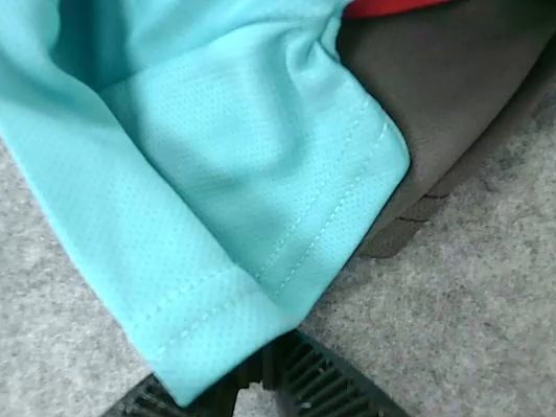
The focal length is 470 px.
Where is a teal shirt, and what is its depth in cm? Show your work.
Location: (207, 162)
Endpoints: (48, 220), (337, 58)
Span in pixels = √((337 - 48)² + (220 - 58)²) = 331 px
Physical span ≈ 7.8 cm
Distance = focal length × physical span / span in pixels = 470 × 7.8 / 331 = 11.1 cm
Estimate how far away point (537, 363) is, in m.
0.133
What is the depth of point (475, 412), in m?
0.132
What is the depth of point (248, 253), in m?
0.121
